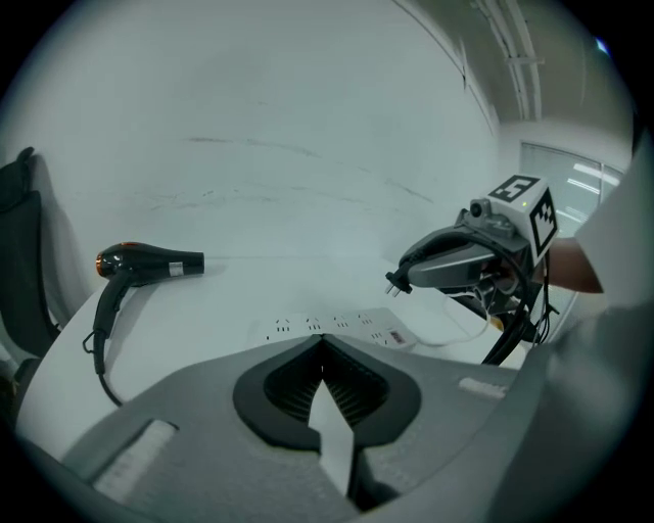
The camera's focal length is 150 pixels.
From where the picture was taken, the surface at (245, 170) is about 0.33 m away.
From the camera's viewpoint, the closer of the surface at (209, 209) and the white power strip at (337, 327) is the white power strip at (337, 327).
Seen from the camera, the surface at (190, 263) lies at a depth of 0.27 m.
Between the surface at (346, 151) and the surface at (361, 199), the one closer to the camera is the surface at (346, 151).
The distance separating the white power strip at (337, 327) and the surface at (209, 209) is roughly 0.40 m.
Comparing the surface at (248, 257) with the surface at (230, 215), the object at greater depth is the surface at (248, 257).
The distance of the surface at (230, 215) from the surface at (248, 257) is about 0.13 m.
